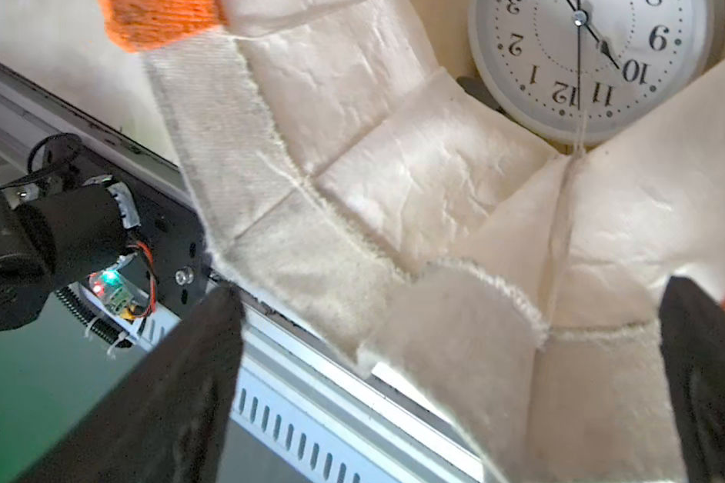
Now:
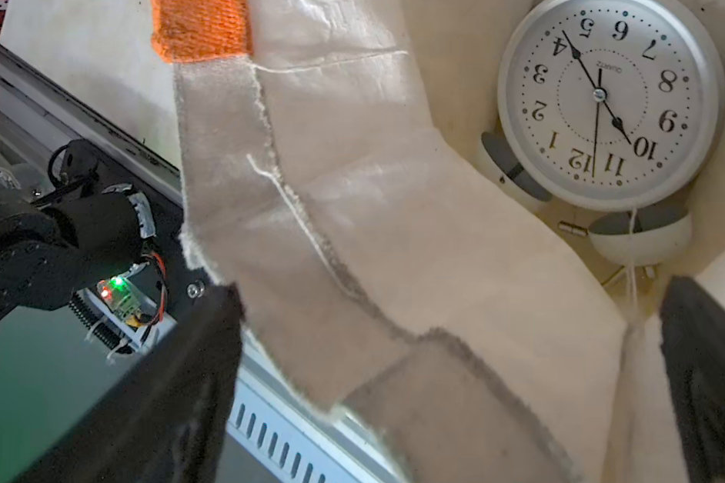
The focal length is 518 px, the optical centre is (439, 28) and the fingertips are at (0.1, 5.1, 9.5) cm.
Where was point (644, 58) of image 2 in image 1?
out of view
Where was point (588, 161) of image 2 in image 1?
[573, 93]
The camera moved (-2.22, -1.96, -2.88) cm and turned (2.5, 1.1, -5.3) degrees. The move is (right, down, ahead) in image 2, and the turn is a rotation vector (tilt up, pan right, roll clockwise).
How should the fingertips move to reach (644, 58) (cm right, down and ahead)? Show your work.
Match in image 1: out of view, so can't triangulate
Estimated depth ≈ 25.0 cm
Right of the camera = (x - centre x) · depth / focal length = (644 - 439) · 25.0 / 518 = 9.9 cm
Down from the camera = (y - centre y) · depth / focal length = (58 - 28) · 25.0 / 518 = 1.4 cm
Offset = (right, down, depth) - fingertips = (9.9, 1.4, 25.0) - (0.1, 5.1, 9.5) = (9.8, -3.7, 15.5) cm
Would the fingertips close on that exact spot? no
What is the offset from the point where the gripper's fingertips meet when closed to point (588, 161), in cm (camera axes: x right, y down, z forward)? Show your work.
Match in image 1: (573, 93)
Lens distortion: small, but non-square pixels can throw off triangulation
Estimated depth ≈ 25.3 cm
Right of the camera ≈ 7.2 cm
Down from the camera ≈ 6.1 cm
Offset = (right, down, depth) - fingertips = (7.2, 6.1, 25.3) - (0.1, 5.1, 9.5) = (7.1, 1.0, 15.8) cm
Would the fingertips close on that exact spot? no
